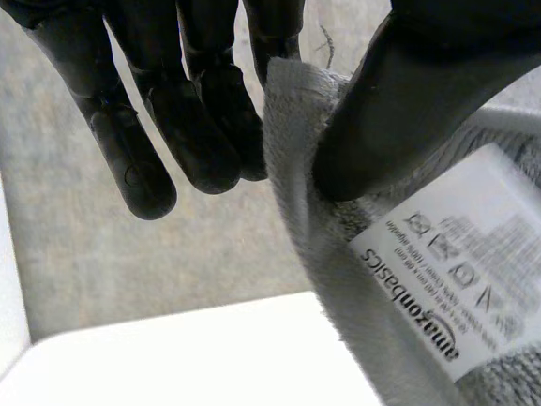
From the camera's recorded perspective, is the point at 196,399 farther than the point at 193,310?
No

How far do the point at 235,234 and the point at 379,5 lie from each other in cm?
52.6

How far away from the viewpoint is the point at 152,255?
666 millimetres

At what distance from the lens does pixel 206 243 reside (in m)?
0.690

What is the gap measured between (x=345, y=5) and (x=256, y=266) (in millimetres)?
529

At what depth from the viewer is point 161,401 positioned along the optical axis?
1.394ft

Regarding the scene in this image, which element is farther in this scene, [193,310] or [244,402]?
[193,310]

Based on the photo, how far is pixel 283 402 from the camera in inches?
16.22

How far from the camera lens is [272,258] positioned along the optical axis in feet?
2.377

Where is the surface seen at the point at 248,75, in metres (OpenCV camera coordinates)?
(-0.040, -0.236, 0.686)

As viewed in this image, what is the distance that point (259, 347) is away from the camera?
1.757 ft

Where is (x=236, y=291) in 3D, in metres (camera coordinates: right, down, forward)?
(-0.066, 0.172, 0.711)

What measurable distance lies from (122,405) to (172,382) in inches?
2.59

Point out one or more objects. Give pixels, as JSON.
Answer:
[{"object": "printed label", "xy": [455, 264]}]

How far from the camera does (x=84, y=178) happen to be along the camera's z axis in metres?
0.628

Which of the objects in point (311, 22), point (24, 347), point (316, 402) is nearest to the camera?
point (316, 402)

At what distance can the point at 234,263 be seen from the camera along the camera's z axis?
706 millimetres

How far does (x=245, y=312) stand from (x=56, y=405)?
0.320m
